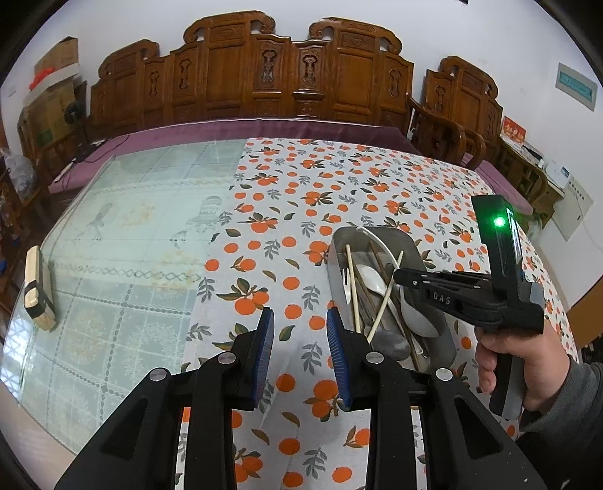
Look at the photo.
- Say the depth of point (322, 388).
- 22.4 centimetres.
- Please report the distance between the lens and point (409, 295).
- 26.6 centimetres.
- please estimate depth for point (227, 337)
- 25.3 centimetres.
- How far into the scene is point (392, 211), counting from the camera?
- 43.0 centimetres.
